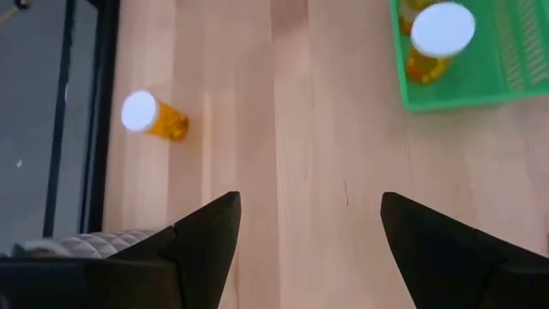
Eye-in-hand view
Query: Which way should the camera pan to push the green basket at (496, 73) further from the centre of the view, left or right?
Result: left
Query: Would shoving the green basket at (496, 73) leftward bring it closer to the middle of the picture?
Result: yes
